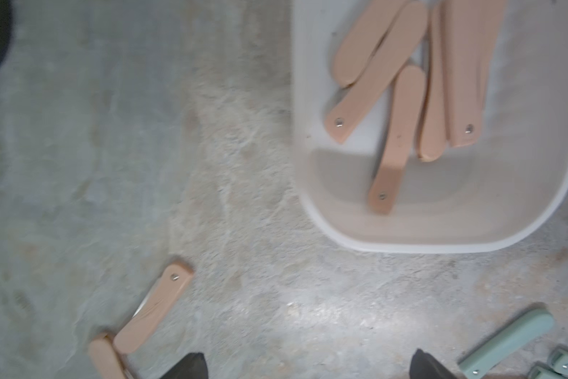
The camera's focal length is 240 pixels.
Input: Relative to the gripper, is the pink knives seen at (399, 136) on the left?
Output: no
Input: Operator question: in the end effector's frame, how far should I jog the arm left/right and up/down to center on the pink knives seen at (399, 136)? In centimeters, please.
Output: right: 6.6 cm and up: 6.2 cm
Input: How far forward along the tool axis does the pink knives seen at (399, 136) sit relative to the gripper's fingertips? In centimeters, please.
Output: 12.4 cm
